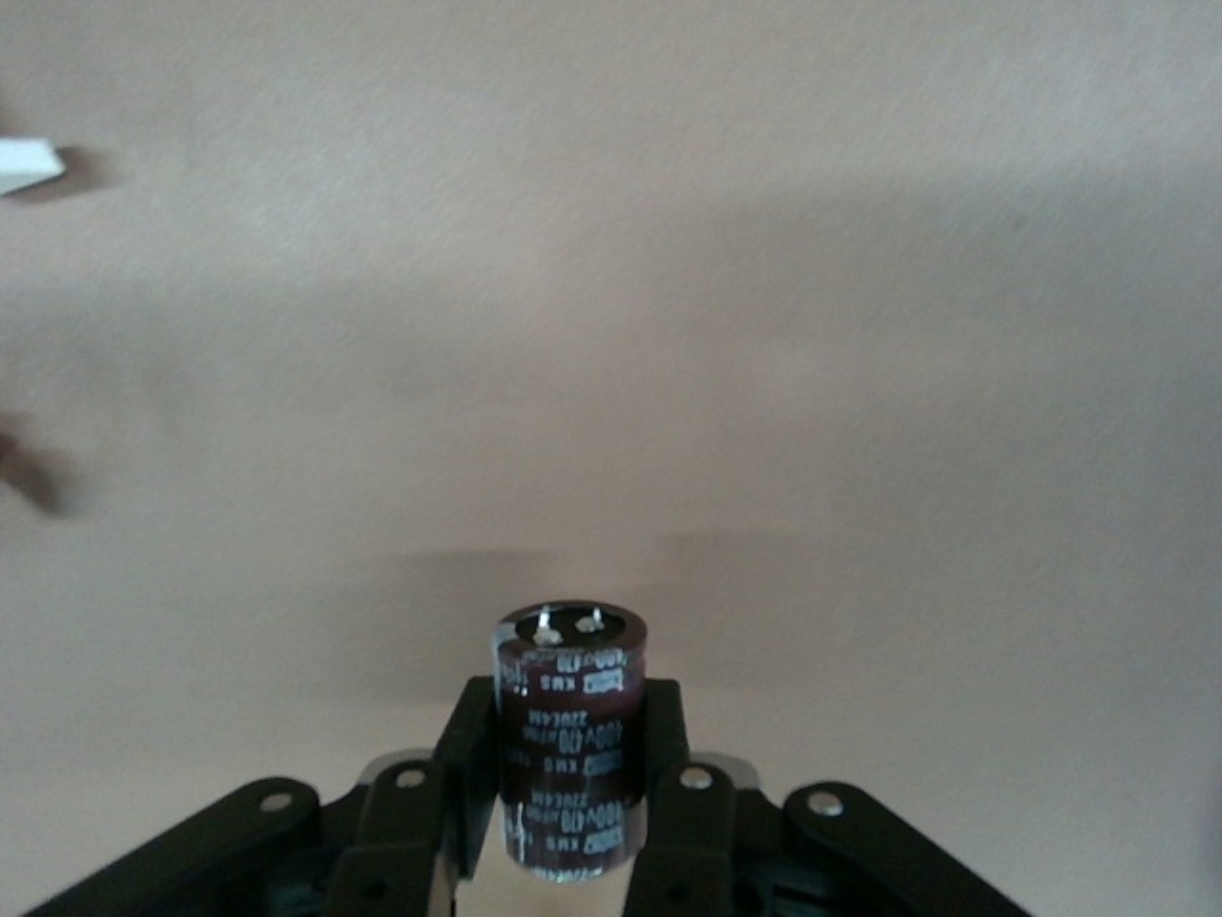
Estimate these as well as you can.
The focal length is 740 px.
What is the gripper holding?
It is holding a dark, cylindrical electrolytic capacitor with pale printing.

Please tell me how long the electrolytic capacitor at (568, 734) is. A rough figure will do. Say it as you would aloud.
Fifty millimetres

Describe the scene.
A black two-fingered gripper holds a dark cylindrical capacitor, with its two metal terminals facing up, in front of a plain beige-grey surface. At the left edge, a white object and a dark brownish shape are partly in view. Soft shadows fall across the otherwise empty surface.

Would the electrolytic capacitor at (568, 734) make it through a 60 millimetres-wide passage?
Yes

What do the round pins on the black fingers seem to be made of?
They seem to be made of silvery metal.

